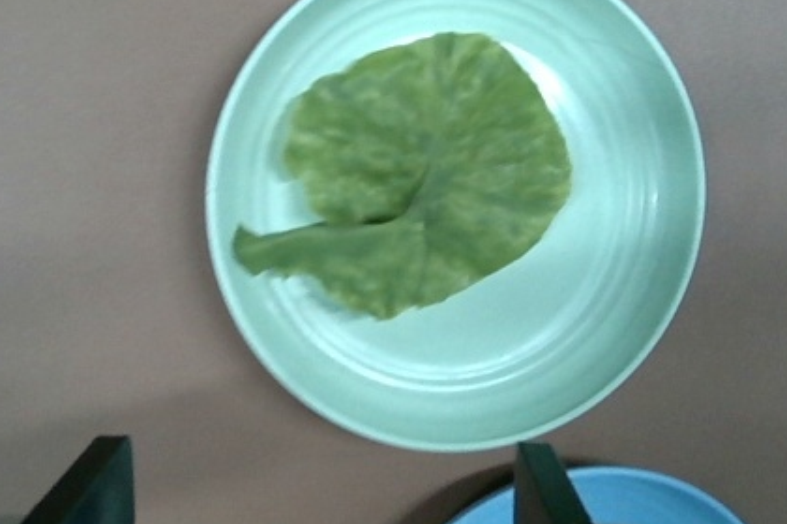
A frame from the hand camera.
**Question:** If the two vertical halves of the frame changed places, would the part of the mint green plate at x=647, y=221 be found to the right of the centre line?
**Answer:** no

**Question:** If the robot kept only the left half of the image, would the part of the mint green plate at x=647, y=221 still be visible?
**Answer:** no

